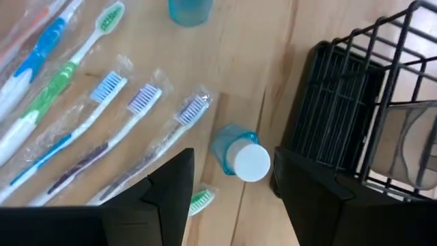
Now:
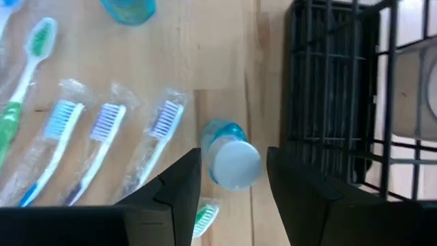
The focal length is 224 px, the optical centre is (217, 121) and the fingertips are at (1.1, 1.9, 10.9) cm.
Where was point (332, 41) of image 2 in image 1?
[342, 84]
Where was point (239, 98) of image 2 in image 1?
[254, 109]
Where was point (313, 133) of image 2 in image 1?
[307, 155]
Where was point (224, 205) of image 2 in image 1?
[220, 194]
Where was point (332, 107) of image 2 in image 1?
[327, 139]
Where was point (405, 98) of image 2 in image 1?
[387, 143]
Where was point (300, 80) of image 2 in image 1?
[308, 108]
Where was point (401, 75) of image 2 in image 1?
[389, 125]
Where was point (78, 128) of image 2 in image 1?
[118, 98]
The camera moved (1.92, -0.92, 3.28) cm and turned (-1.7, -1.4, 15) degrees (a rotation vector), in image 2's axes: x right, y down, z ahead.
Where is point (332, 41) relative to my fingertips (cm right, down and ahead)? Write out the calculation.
Match in image 1: (342, 84)
Lens distortion: small
Corrected for the turn = (342, 84) rotated by (1.7, 1.4, -15) degrees = (335, 44)
Disparity in x = 335 - 332 = 3 px, too small to triangulate
Depth ~ 19.0 cm
Right of the camera = (x - centre x) * depth / focal length = (332 - 217) * 19.0 / 224 = 9.8 cm
Down from the camera = (y - centre y) * depth / focal length = (41 - 121) * 19.0 / 224 = -6.8 cm
Offset = (right, down, depth) - fingertips = (9.8, -6.8, 19.0) - (1.1, 1.9, 10.9) = (8.7, -8.7, 8.1) cm
Between the fingers? no
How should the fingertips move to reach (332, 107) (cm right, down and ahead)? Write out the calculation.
Match in image 1: (327, 139)
Lens distortion: small
Corrected for the turn = (327, 139) rotated by (1.7, 1.4, -15) degrees = (334, 102)
Disparity in y = 102 - 107 = -5 px, too small to triangulate
Depth ~ 19.2 cm
Right of the camera = (x - centre x) * depth / focal length = (332 - 217) * 19.2 / 224 = 9.9 cm
Down from the camera = (y - centre y) * depth / focal length = (107 - 121) * 19.2 / 224 = -1.2 cm
Offset = (right, down, depth) - fingertips = (9.9, -1.2, 19.2) - (1.1, 1.9, 10.9) = (8.8, -3.1, 8.3) cm
Between the fingers? no
